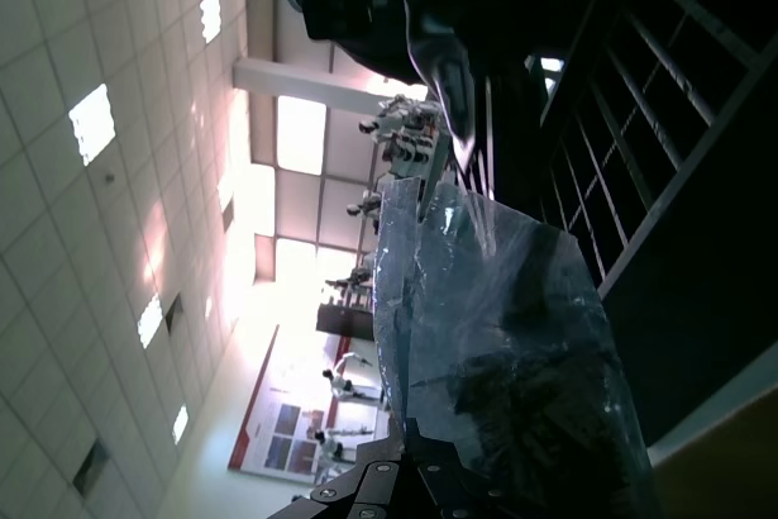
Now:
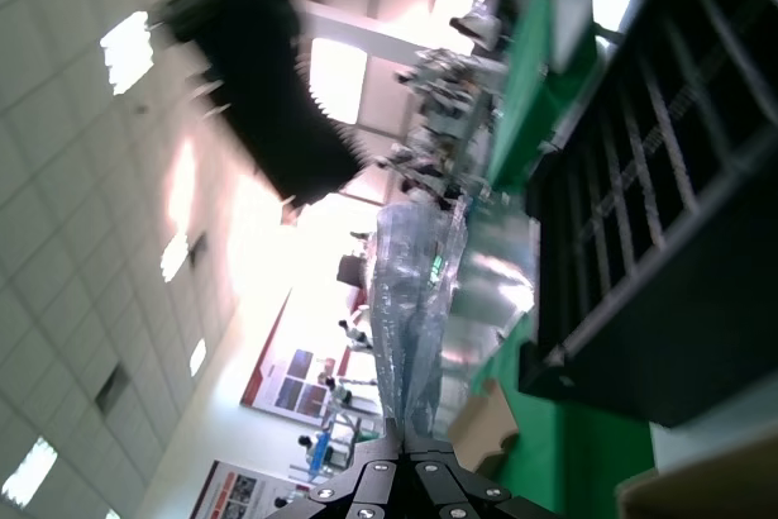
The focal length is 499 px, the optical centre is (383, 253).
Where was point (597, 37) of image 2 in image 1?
[545, 78]
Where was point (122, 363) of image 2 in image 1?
[100, 439]
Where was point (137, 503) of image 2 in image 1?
out of view
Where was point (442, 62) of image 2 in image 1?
[400, 109]
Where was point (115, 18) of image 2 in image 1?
[78, 92]
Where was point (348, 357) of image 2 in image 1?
[336, 408]
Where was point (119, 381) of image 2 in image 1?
[98, 458]
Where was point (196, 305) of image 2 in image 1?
[175, 370]
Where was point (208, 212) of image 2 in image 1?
[181, 274]
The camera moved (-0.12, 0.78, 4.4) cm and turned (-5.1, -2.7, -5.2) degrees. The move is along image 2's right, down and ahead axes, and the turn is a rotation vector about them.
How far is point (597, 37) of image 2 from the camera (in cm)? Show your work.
Same point in image 1: (545, 78)
Lens distortion: small
With the camera's turn undone = (545, 78) rotated by (5.1, 2.7, 5.2) degrees = (596, 40)
Disparity in y = 40 - 37 = 3 px, too small to triangulate
Depth by eye: about 159.4 cm
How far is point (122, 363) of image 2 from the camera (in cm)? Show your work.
Same point in image 1: (100, 439)
Lens distortion: small
With the camera's turn undone = (100, 439) rotated by (5.1, 2.7, 5.2) degrees = (124, 362)
Disparity in x = 124 - 122 = 2 px, too small to triangulate
Depth by eye: about 560.1 cm
